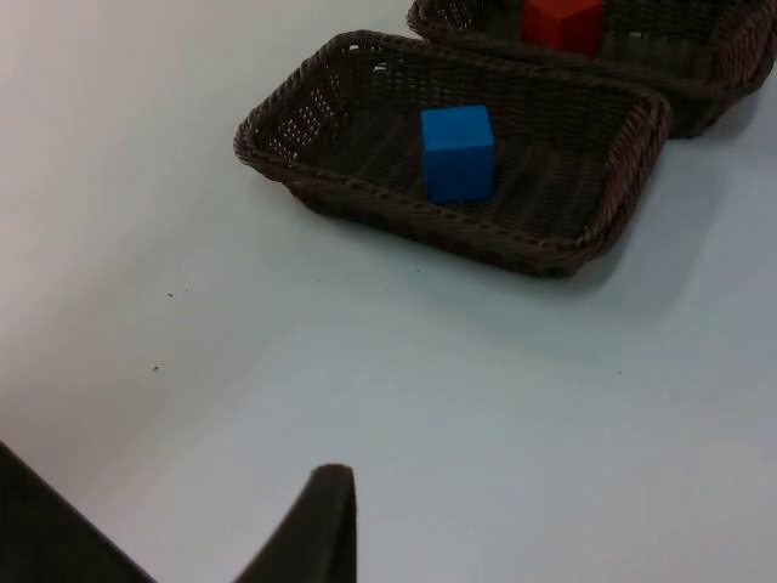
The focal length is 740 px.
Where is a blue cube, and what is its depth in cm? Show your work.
Position in the image: (459, 152)
Edge pixels: (456, 107), (461, 200)
Size in pixels = sqrt((461 - 456)**2 + (200 - 107)**2) = 93 px
Actual size ~ 6.9 cm
Distance from the camera = focal length * actual size / size in pixels = 740 * 6.9 / 93 = 54.9 cm
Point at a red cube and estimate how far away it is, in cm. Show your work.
Position in the image: (565, 24)
Edge pixels: (521, 28), (601, 28)
Size in pixels = 601 - 521 = 80 px
Actual size ~ 6.8 cm
Distance from the camera = focal length * actual size / size in pixels = 740 * 6.8 / 80 = 62.9 cm
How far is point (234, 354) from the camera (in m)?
0.498
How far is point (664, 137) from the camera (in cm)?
51.8
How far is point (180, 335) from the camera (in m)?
0.513
